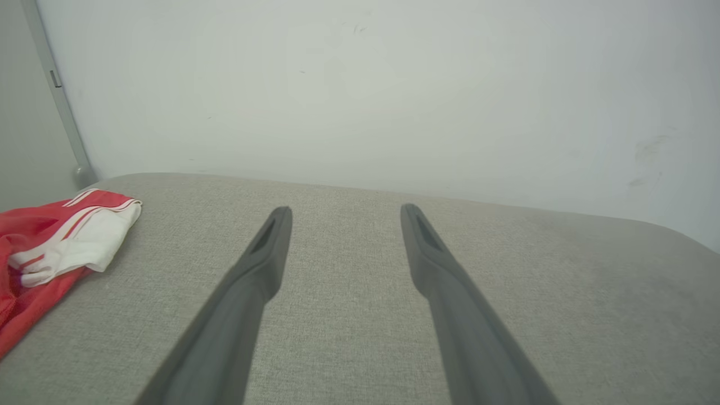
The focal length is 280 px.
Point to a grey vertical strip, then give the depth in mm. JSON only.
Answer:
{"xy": [62, 112], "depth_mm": 593}

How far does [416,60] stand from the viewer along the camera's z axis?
1.839ft

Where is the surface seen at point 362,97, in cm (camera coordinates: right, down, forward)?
(0.8, -20.9, 59.6)

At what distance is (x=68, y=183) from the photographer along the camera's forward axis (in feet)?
2.084

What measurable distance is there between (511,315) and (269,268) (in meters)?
0.273

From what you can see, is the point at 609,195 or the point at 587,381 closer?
the point at 587,381

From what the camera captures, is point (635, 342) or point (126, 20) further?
point (126, 20)

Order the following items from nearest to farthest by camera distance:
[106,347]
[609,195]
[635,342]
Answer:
1. [106,347]
2. [635,342]
3. [609,195]

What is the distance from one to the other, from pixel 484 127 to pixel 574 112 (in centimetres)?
20.3

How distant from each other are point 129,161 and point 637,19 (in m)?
1.182

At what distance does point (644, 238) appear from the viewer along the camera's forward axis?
45.5 centimetres

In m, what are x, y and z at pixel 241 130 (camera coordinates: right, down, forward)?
(-0.273, -0.149, 0.635)

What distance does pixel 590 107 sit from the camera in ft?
1.958

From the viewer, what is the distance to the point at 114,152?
66.6 centimetres

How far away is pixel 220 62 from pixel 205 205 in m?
0.355

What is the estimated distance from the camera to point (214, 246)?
305mm

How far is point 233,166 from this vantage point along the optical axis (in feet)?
2.228

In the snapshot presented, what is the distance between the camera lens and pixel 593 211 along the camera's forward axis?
0.719 meters
